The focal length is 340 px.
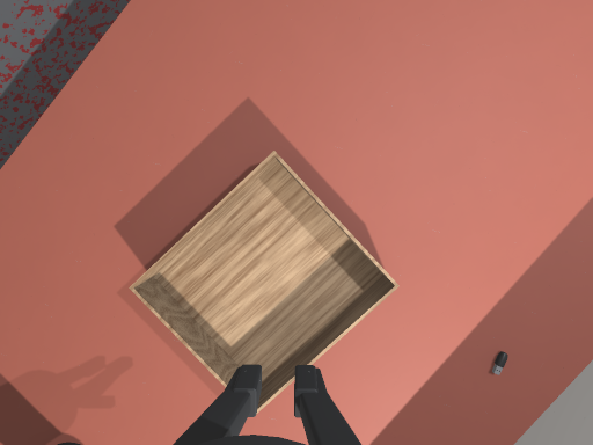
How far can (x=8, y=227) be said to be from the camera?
1.564 feet

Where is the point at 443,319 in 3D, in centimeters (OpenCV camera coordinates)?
(20.3, 13.4, 47.8)

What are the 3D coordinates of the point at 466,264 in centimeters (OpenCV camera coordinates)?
(23.3, 5.8, 47.3)

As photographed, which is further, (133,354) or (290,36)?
(133,354)

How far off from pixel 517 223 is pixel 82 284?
0.604 metres

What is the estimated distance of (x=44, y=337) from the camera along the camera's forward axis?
0.486 meters

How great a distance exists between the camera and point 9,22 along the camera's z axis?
489 mm

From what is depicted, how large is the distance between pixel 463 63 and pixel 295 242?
0.326 meters

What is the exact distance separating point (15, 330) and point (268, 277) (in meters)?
0.365

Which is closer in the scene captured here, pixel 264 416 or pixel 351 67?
pixel 351 67

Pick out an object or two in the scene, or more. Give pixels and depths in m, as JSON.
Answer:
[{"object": "plug", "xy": [499, 363], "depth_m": 0.470}, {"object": "bin", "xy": [264, 281], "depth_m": 0.474}]

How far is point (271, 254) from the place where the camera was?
47.2 centimetres

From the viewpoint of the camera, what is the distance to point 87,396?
0.491m

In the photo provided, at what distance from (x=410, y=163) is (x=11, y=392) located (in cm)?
64.7

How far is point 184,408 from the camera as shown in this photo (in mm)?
491

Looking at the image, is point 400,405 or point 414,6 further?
point 400,405

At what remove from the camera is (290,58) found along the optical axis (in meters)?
0.458

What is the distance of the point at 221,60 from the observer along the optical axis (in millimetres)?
459
